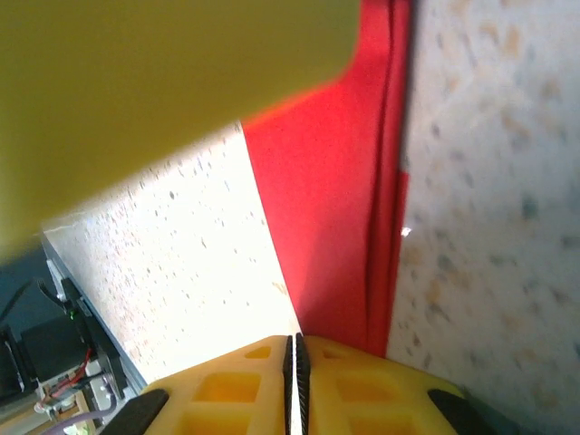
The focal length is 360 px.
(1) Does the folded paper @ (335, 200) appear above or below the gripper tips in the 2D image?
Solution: above
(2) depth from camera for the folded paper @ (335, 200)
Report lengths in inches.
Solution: 2.8 inches
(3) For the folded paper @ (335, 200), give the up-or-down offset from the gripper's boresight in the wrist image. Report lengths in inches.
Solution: up 1.8 inches
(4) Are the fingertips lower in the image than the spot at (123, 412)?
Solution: no
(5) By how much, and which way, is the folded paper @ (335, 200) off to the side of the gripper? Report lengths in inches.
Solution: right 0.3 inches
